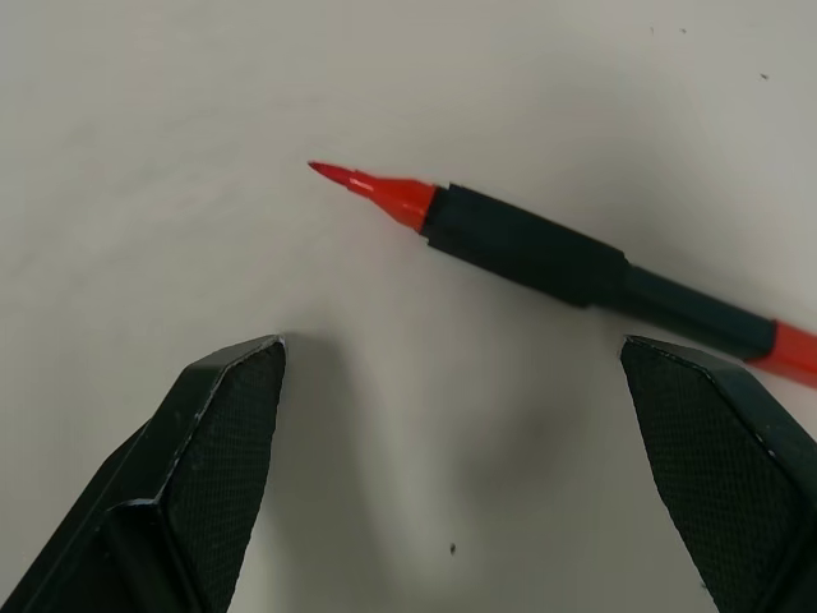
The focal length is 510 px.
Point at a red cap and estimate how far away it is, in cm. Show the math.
Position in the image: (404, 198)
Edge pixels: (309, 163), (428, 209)
Apparent size = sqrt((428 - 309)**2 + (209 - 163)**2) = 128 px
Actual size ~ 2.9 cm
Depth = focal length * actual size / apparent size = 510 * 2.9 / 128 = 11.6 cm
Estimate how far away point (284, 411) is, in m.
0.10
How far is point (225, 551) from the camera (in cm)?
6.9
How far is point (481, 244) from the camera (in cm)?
10.7
